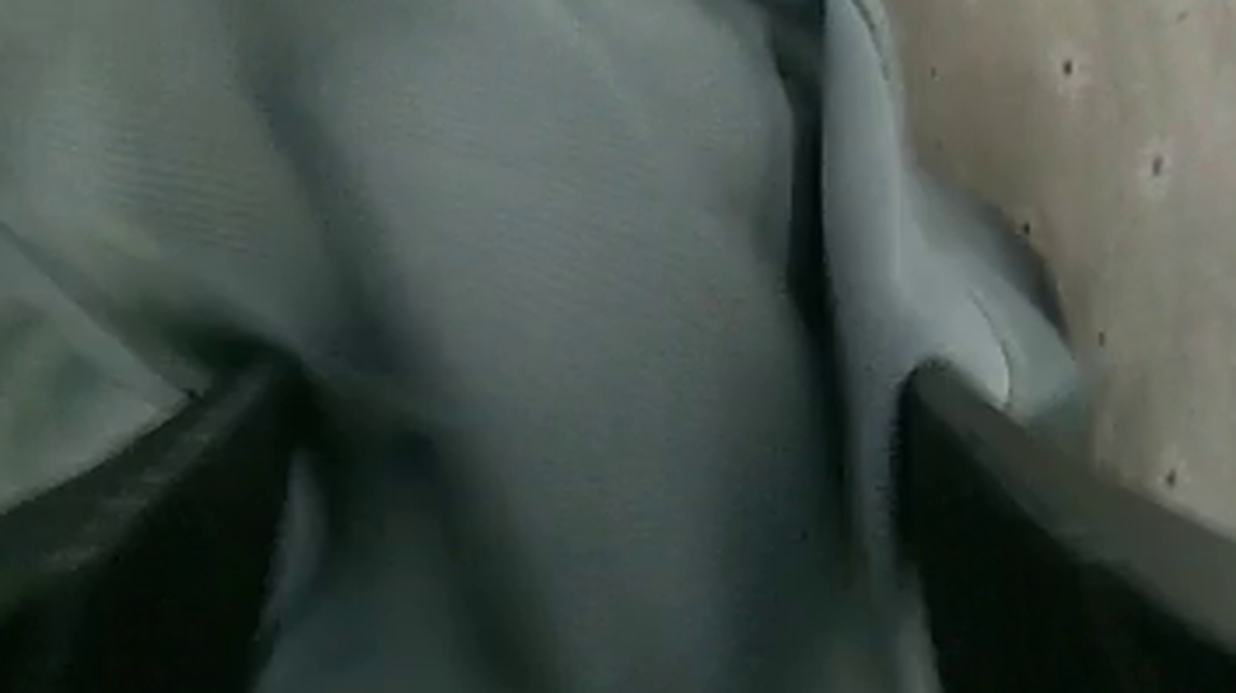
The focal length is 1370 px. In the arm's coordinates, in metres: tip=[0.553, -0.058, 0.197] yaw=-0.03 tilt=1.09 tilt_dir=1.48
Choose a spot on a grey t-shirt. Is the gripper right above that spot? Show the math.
Grey t-shirt: pixel (544, 138)
Going straight down, the gripper lands at: (596, 395)
Offset right in the picture ≈ -0.007 m
Offset up in the picture ≈ 0.027 m
Picture right, in the arm's axes = (cos(yaw), sin(yaw)) = (cos(-0.03), sin(-0.03)) = (1.000, -0.030)
Picture up, in the arm's axes = (-sin(yaw), cos(yaw)) = (0.030, 1.000)
Move = offset right × picture right + offset up × picture up = -0.007 × (1.000, -0.030) + 0.027 × (0.030, 1.000) = (-0.006, 0.027) m
Goal = tip + move = (0.553, -0.058) + (-0.006, 0.027) = (0.547, -0.031) m
Distance to move = √((-0.006)² + 0.027²) = 0.028 m
Lined up (within 0.02 m)? 0.028 ≥ 0.02, so no
